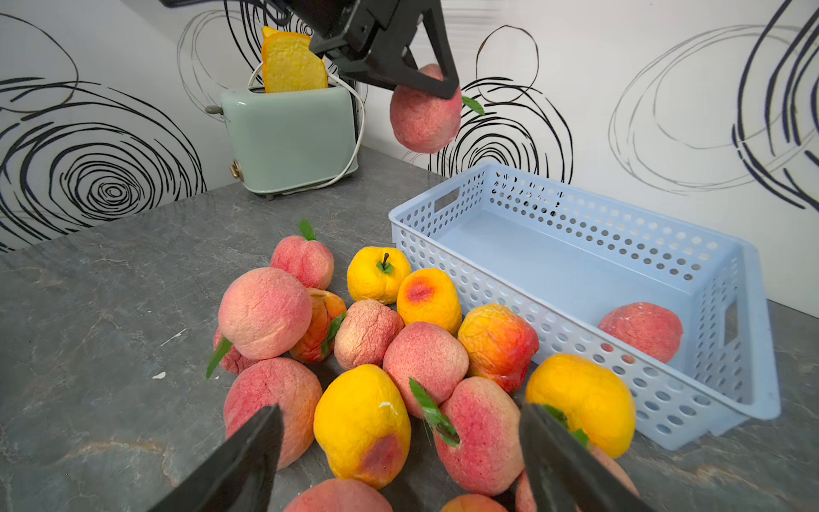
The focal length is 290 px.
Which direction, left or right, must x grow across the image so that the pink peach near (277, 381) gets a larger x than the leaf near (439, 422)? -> left
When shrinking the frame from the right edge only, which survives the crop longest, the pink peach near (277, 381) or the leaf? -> the pink peach
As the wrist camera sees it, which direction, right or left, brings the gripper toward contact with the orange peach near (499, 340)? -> right
